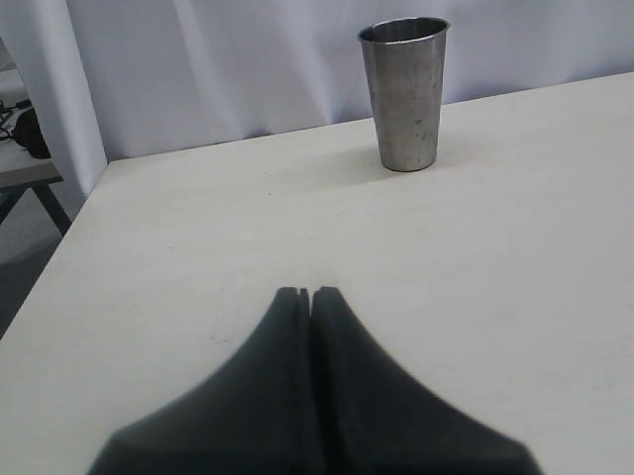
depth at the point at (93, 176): 639 mm
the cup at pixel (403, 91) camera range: 479 mm
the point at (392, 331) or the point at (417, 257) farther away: the point at (417, 257)
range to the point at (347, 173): 549 mm
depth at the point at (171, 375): 349 mm
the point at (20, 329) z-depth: 420 mm
